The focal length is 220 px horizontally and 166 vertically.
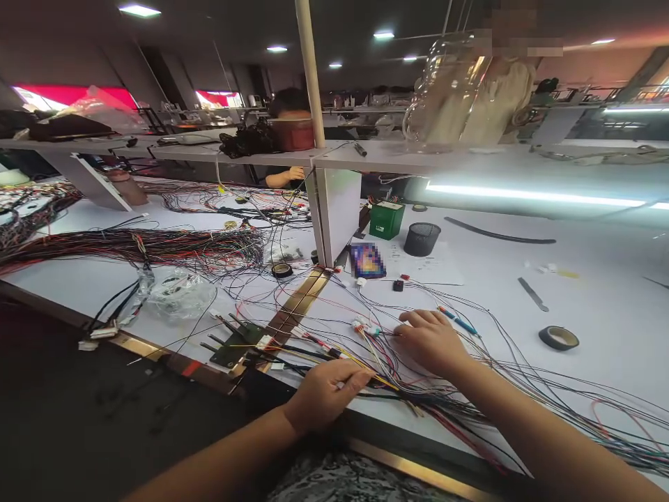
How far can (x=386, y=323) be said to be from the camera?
1.484 feet

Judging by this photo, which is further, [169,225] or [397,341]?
[169,225]

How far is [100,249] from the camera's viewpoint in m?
0.720

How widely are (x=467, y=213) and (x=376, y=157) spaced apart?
64.3 centimetres

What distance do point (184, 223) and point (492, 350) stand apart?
106.1 centimetres

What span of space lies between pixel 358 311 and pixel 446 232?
485 mm

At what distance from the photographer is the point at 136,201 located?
1.039 m

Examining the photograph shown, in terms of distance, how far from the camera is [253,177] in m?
2.787

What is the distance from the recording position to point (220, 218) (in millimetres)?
874

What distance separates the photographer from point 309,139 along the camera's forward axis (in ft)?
1.393

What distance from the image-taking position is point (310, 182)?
403 millimetres

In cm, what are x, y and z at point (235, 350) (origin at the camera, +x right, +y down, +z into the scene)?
(-18.2, 24.4, 41.3)

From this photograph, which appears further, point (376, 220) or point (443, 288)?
point (376, 220)

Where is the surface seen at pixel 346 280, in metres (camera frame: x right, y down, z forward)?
(0.030, 0.099, 0.550)

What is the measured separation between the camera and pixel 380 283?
0.542 meters

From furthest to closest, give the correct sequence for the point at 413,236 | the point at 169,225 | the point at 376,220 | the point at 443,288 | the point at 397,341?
the point at 169,225
the point at 376,220
the point at 413,236
the point at 443,288
the point at 397,341

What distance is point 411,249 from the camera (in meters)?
0.625

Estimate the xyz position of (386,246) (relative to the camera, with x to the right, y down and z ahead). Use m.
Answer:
(0.160, -0.019, 0.676)

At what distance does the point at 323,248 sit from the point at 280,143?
0.993 feet

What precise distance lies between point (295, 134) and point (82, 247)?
0.845 meters

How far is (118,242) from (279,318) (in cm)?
68.3

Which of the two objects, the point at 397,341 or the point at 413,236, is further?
the point at 413,236

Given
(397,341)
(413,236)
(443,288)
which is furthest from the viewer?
(413,236)
